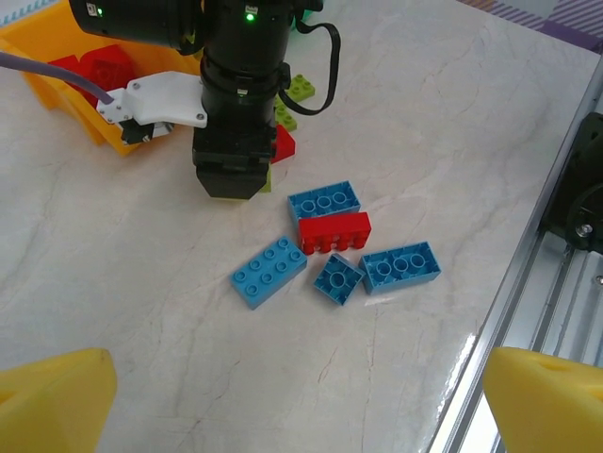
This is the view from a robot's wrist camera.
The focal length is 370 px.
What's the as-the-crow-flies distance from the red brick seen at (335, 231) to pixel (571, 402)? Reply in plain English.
Measured in 3D, the distance from the red brick seen at (335, 231) to pixel (571, 402) is 0.263 meters.
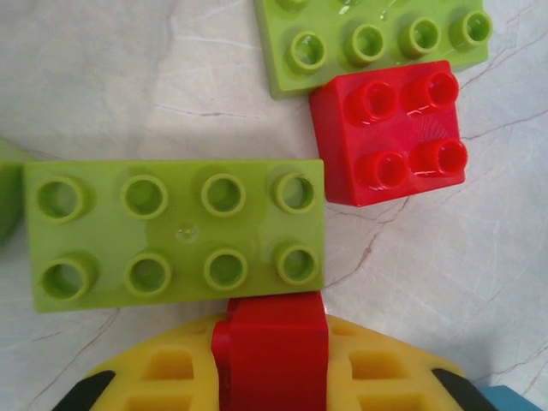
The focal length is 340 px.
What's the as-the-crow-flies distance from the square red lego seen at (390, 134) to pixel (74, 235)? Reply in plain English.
Measured in 3D, the distance from the square red lego seen at (390, 134) to pixel (74, 235) is 0.075 meters.
